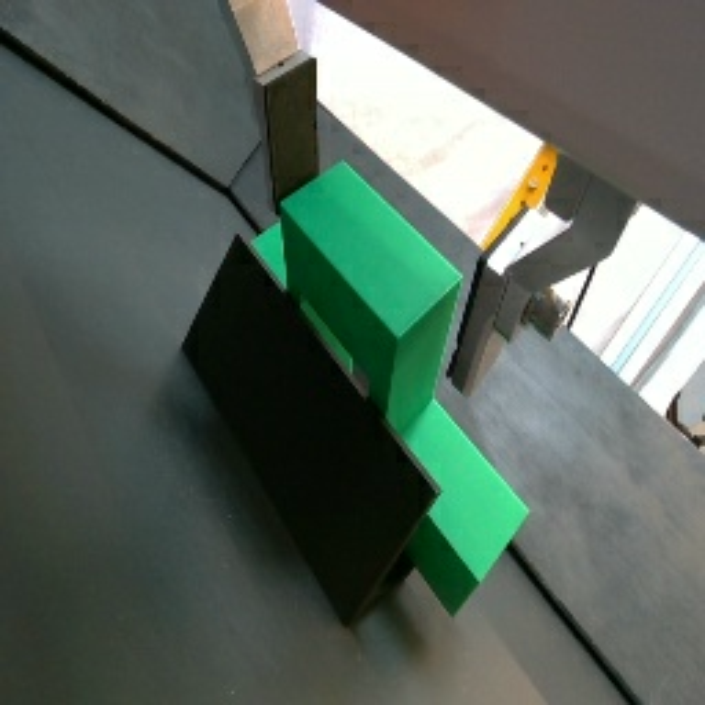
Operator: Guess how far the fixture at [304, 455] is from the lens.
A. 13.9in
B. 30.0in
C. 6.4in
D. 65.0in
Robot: C
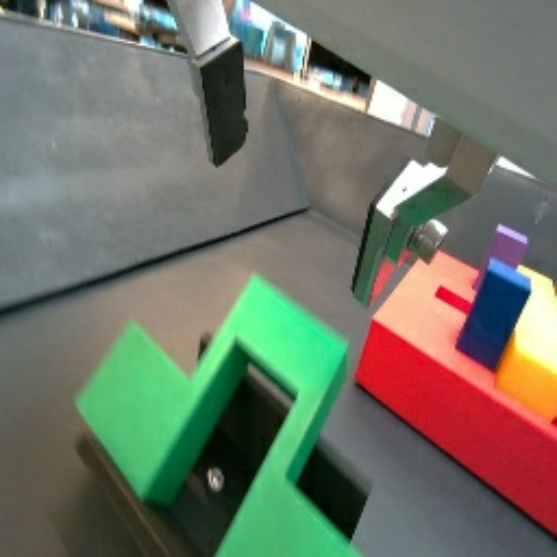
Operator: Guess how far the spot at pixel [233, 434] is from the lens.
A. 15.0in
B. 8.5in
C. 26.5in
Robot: B
